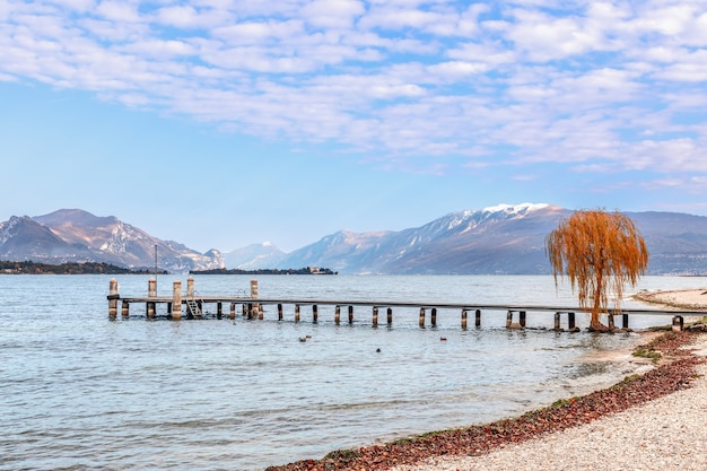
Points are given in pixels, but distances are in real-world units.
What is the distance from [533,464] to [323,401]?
12669 mm

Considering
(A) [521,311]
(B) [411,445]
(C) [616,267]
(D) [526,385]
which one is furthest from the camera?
(A) [521,311]

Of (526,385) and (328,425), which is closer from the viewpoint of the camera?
(328,425)

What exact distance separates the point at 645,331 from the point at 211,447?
135 feet

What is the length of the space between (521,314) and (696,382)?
1285 inches

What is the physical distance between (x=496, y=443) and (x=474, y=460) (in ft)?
6.44

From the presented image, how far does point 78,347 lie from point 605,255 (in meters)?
37.1

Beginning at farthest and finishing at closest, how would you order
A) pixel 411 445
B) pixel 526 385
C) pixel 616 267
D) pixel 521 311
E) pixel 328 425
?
pixel 521 311 → pixel 616 267 → pixel 526 385 → pixel 328 425 → pixel 411 445

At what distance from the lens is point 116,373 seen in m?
35.4

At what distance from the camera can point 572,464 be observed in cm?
1409

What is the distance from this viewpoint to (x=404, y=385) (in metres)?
29.7

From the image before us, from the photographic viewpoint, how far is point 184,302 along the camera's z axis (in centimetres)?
7488

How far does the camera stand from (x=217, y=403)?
26062 millimetres

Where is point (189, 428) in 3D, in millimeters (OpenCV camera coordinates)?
(-5267, 6190, 21984)

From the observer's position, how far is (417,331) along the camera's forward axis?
2280 inches

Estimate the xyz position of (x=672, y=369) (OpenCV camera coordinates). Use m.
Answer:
(13.08, 5.51, 28.12)

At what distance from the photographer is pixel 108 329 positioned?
202 feet

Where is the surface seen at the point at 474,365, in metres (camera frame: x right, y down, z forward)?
(6.35, 6.79, 35.88)

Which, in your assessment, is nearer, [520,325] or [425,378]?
[425,378]

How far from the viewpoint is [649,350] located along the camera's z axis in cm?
3775

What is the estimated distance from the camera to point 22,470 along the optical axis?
1759 cm

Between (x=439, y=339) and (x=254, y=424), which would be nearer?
(x=254, y=424)

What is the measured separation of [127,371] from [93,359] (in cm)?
615
